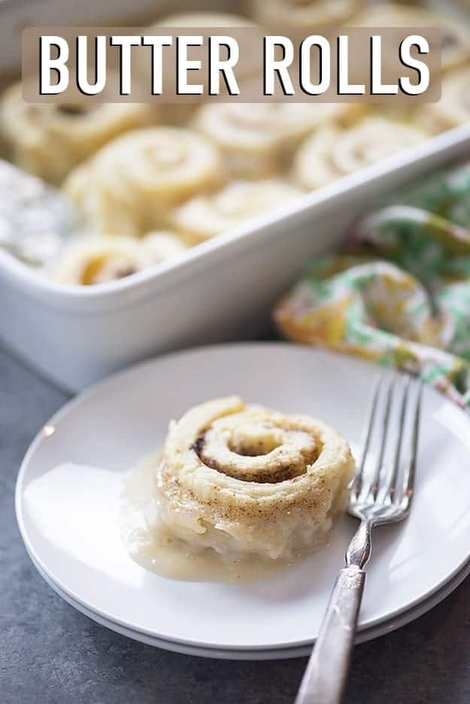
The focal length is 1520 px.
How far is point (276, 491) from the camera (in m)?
0.508
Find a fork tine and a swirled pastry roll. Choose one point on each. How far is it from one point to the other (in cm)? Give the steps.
Fork tine: pixel (413, 454), depth ≈ 55.0 cm
Swirled pastry roll: pixel (252, 480), depth ≈ 52.0 cm
Difference in the image plane ≈ 5.9 cm
Depth difference = 55.0 − 52.0 = 3.0 cm
Straight-line distance = √(difference in the image plane² + depth difference²) = √(5.9² + 3.0²) = 6.6 cm
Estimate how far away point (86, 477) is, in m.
0.553
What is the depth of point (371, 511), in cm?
52.5
